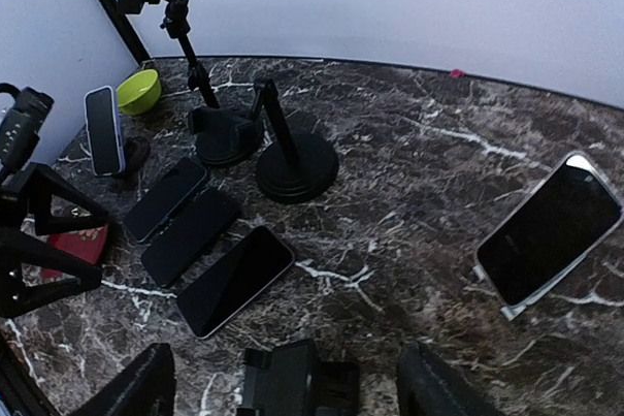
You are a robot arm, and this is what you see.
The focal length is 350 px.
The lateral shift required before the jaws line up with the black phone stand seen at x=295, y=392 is 0.7 cm to the right.
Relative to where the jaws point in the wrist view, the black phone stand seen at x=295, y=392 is 12.4 cm down.
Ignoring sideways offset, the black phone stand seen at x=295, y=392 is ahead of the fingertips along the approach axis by 6.3 cm.
